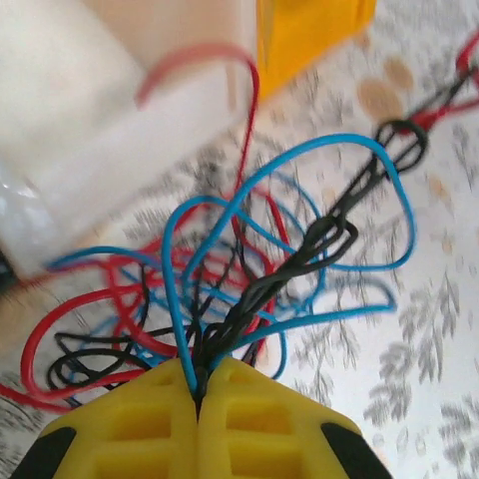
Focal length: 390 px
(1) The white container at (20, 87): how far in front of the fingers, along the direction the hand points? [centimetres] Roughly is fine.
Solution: 11 centimetres
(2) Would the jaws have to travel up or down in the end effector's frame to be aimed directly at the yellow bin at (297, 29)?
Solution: Up
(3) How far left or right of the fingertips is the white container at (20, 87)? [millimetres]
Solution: Left 74 millimetres
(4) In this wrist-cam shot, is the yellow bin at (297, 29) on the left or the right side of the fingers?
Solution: Right
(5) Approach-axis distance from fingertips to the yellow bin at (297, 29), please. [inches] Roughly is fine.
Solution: 5 inches
